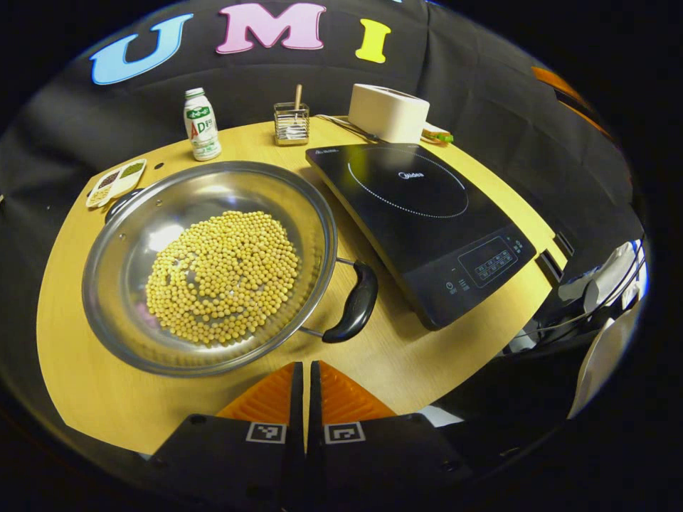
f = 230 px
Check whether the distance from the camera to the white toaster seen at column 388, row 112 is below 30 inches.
Yes.

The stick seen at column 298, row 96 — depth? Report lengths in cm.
Its depth is about 41.9 centimeters.

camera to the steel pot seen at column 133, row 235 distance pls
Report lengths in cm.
It's about 19.6 centimeters away.

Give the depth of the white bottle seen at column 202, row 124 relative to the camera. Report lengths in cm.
32.2 centimeters or so.

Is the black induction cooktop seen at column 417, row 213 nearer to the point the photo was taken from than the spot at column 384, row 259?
No.

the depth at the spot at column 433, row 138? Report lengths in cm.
The camera is 54.1 centimeters from the spot at column 433, row 138.

